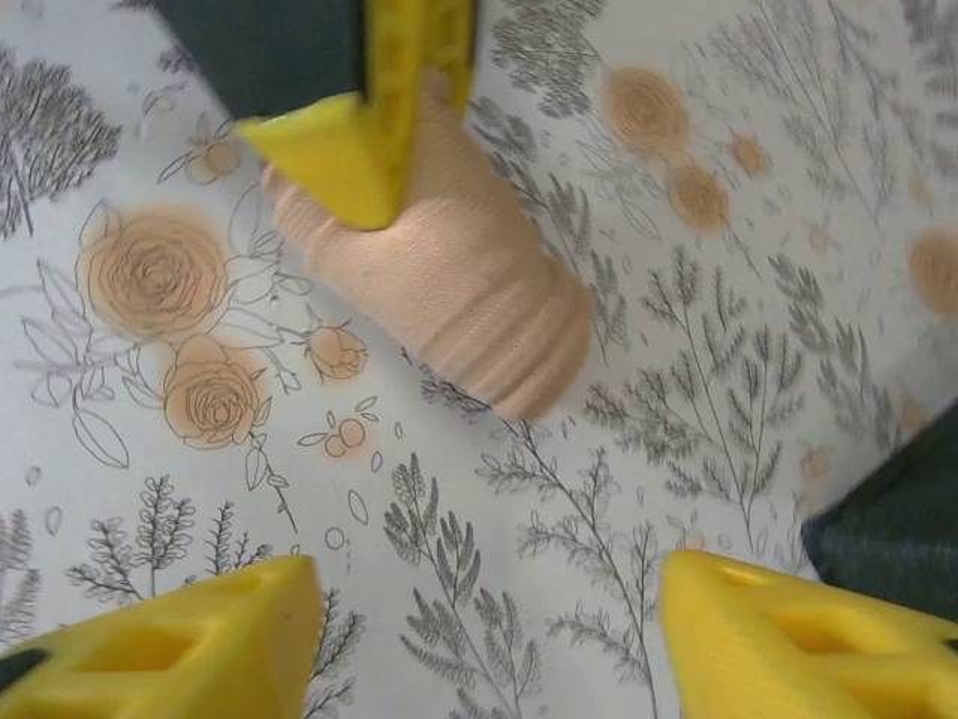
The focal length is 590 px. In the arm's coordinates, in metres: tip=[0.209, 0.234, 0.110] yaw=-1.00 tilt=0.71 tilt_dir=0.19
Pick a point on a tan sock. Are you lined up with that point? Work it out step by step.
Tan sock: pixel (457, 277)
Going straight down, the gripper lands at: (394, 536)
Gap right in the image ≈ 0.005 m
Gap up in the image ≈ 0.065 m
Image right, in the arm's axes = (cos(yaw), sin(yaw)) = (cos(-1.00), sin(-1.00)) = (0.540, -0.841)
Image up, in the arm's axes = (-sin(yaw), cos(yaw)) = (0.841, 0.540)
Move = gap right × image right + gap up × image up = 0.005 × (0.540, -0.841) + 0.065 × (0.841, 0.540) = (0.057, 0.031) m
New position = tip + move = (0.209, 0.234) + (0.057, 0.031) = (0.266, 0.265) m
Length of the move = √(0.057² + 0.031²) = 0.065 m
Lined up (within 0.02 m)? 0.065 ≥ 0.02, so no
